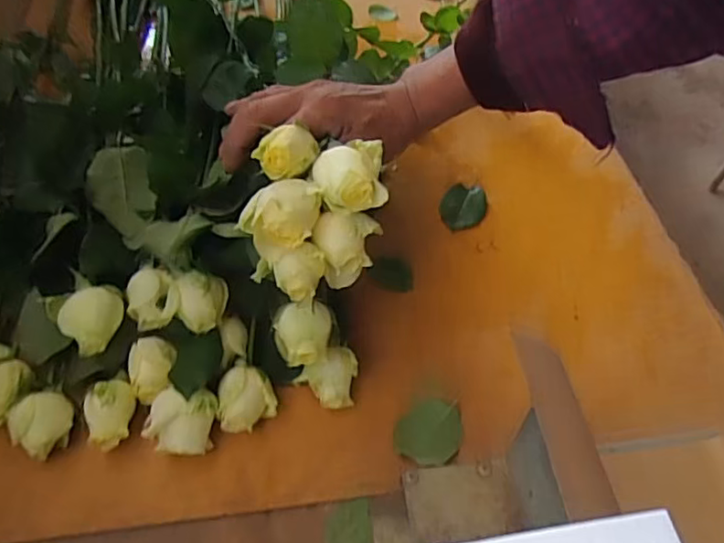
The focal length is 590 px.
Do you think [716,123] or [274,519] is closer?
[274,519]

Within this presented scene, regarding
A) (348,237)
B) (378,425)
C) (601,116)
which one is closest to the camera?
(348,237)

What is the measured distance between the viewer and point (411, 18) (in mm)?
822

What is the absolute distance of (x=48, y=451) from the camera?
1.485ft

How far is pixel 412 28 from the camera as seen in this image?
83.5cm

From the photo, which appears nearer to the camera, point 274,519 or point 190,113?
point 274,519

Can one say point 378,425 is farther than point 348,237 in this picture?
Yes

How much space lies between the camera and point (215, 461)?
467 mm

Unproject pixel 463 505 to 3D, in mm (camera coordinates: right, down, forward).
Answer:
(73, 168, 435)

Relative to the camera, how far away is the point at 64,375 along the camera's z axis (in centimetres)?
47.0

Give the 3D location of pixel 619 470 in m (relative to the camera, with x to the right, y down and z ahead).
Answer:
(0.197, 0.151, 0.459)

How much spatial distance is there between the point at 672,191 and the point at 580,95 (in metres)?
1.544

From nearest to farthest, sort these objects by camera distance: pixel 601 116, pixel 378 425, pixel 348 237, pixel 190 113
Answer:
pixel 348 237, pixel 601 116, pixel 378 425, pixel 190 113

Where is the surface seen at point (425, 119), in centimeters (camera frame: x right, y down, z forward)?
(4.9, -11.8, 45.2)

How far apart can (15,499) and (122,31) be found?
0.576m

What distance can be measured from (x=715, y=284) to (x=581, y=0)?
136.8cm

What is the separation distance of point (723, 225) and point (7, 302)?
1692mm

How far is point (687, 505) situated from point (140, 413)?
1.378 ft

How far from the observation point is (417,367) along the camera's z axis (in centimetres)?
52.3

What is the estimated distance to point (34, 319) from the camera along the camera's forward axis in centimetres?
48.5

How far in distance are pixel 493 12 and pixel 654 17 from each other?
10.7cm

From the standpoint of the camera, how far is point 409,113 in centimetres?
44.7

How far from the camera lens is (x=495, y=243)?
1.993ft
